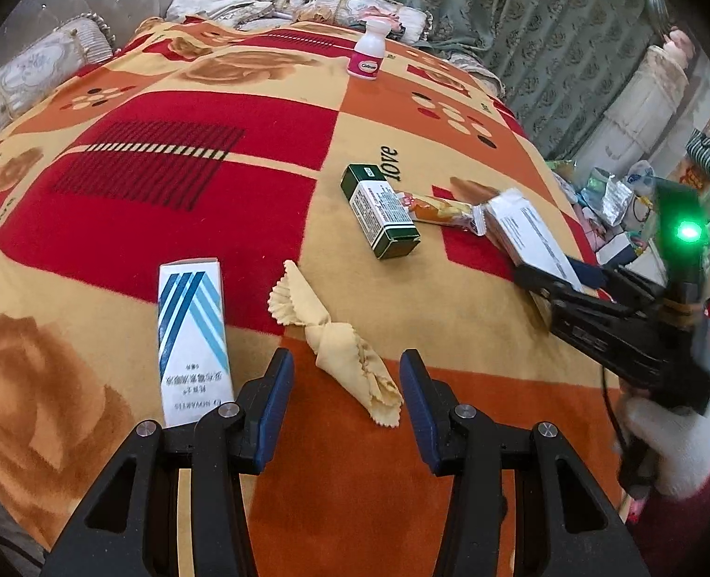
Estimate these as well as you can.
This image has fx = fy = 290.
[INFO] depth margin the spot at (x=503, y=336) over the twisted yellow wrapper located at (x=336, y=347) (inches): 2.1
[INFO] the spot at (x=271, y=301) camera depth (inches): 5.6
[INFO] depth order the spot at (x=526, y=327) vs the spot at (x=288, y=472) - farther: spot at (x=526, y=327)
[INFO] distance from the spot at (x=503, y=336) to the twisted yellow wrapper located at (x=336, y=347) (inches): 4.8
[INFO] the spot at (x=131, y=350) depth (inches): 4.1
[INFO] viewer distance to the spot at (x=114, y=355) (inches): 3.9
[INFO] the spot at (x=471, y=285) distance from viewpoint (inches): 7.6
